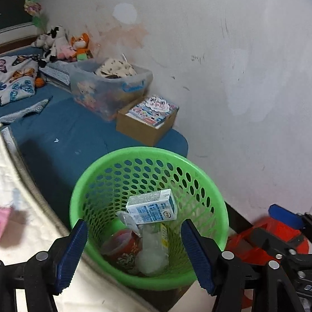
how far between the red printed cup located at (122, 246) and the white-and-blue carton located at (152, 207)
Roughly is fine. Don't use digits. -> Four inches.
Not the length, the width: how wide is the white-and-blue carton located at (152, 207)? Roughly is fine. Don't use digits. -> Three inches.
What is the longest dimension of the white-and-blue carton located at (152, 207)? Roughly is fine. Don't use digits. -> Five inches.
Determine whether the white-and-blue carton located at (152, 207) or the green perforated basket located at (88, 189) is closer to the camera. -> The green perforated basket.
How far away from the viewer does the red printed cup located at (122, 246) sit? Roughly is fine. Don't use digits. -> Fourteen inches.
